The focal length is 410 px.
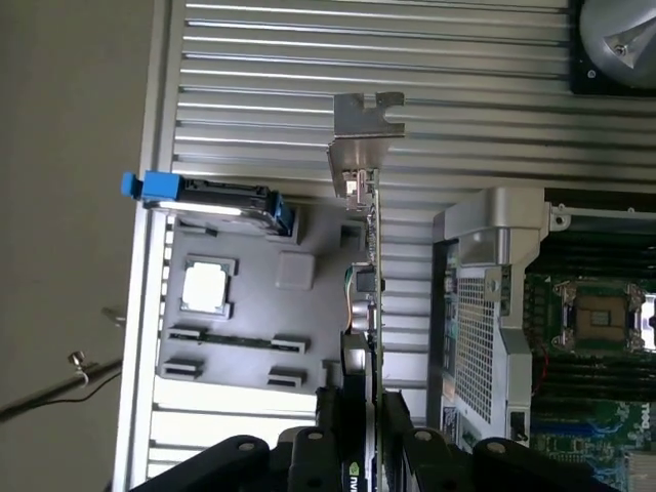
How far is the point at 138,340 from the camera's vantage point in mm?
447

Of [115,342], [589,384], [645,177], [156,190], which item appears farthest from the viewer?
[115,342]

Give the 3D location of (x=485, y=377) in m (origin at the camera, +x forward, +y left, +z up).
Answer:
(0.314, -0.124, -0.099)

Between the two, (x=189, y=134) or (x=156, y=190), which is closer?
(x=156, y=190)

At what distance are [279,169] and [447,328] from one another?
25.3cm

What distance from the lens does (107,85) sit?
4.355 feet

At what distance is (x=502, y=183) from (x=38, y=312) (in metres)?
1.43

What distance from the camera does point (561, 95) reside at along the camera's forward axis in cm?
46.7

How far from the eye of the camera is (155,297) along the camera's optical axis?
0.45 meters

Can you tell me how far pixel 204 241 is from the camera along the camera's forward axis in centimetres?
44.7

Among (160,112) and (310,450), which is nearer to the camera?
(310,450)

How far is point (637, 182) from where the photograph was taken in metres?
0.46

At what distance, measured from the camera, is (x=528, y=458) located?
0.10 m

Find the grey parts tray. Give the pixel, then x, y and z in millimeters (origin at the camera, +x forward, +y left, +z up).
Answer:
(308,338), at (441, 21, -96)

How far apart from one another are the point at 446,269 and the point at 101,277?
47.41 inches

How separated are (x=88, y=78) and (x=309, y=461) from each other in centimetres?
159.8

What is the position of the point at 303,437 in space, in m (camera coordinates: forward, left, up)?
(0.107, 0.006, -0.050)

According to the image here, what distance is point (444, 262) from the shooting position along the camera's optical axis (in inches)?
17.03

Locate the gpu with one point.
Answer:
(372, 268)
